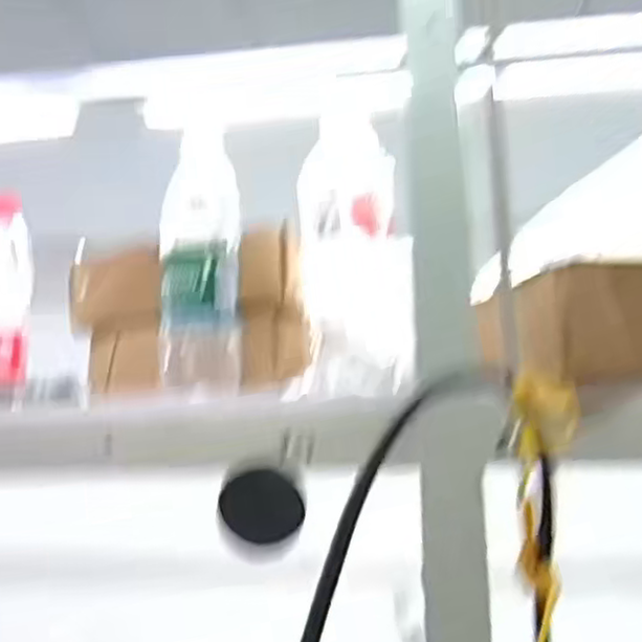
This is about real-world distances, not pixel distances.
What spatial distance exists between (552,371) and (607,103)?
1.883ft

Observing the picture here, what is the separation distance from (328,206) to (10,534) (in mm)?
2081

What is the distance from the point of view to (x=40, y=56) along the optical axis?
2545 millimetres

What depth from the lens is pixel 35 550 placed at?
2294mm

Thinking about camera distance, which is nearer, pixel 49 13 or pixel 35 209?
pixel 35 209

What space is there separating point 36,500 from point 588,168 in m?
1.825

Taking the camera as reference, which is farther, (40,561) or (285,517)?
(40,561)

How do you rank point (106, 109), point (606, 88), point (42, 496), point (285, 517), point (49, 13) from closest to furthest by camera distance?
point (285, 517)
point (606, 88)
point (106, 109)
point (42, 496)
point (49, 13)

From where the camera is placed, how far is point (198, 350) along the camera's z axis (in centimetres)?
58.4

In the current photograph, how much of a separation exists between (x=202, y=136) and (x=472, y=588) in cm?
45.9

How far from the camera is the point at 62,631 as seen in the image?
233.4cm

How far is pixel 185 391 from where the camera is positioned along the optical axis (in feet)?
1.884

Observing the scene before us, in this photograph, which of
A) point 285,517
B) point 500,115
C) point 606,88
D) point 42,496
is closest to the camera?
point 285,517

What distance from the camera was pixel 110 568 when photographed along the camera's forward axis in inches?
86.30

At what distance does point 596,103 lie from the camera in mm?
934

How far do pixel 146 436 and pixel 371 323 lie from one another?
0.184 metres

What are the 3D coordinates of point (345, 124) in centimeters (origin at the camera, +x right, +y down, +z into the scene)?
(1.9, -15.3, 57.9)

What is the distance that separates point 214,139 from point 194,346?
0.589 ft

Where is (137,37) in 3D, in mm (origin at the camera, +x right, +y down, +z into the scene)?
(-620, -960, 2525)

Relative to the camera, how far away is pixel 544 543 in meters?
0.265

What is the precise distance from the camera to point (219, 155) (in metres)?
0.630

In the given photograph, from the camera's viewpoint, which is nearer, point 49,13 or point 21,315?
point 21,315

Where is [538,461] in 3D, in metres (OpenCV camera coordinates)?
(0.079, 0.051, 0.268)
